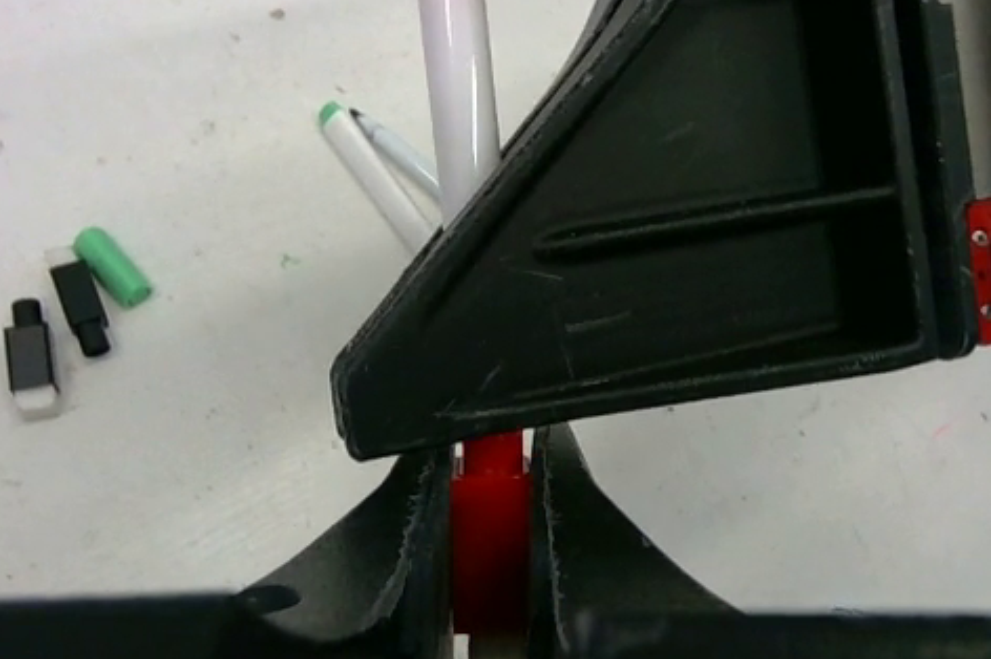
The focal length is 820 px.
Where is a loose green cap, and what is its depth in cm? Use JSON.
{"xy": [114, 265], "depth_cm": 29.0}
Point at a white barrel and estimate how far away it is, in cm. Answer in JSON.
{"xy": [454, 57], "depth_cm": 11.9}
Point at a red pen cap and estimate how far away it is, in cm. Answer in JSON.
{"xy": [486, 532], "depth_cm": 11.2}
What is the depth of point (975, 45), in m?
0.104
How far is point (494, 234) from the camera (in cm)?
10.8
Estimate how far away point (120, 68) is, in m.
0.334
